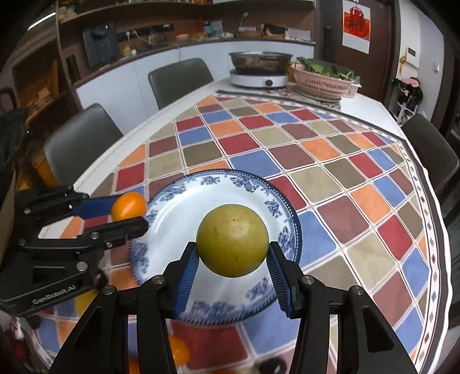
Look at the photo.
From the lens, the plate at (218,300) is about 162 mm away.
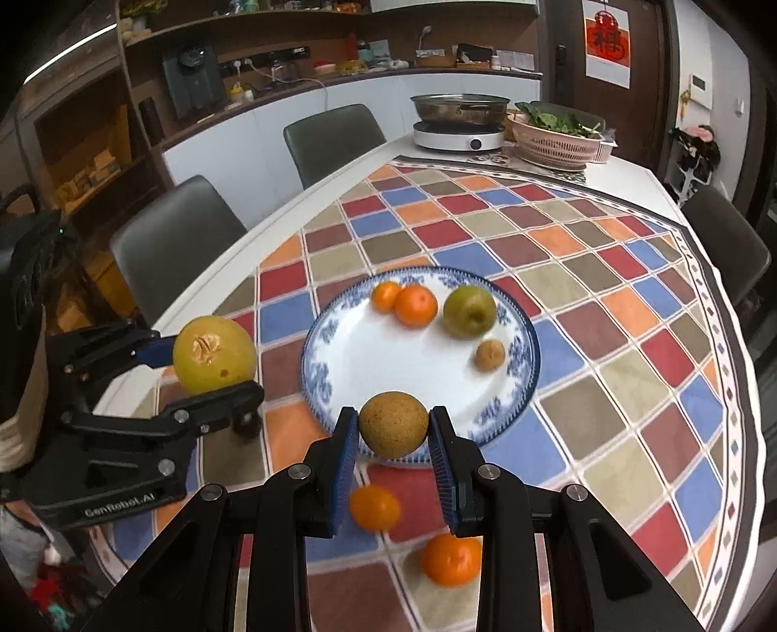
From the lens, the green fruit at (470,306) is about 251 mm away.
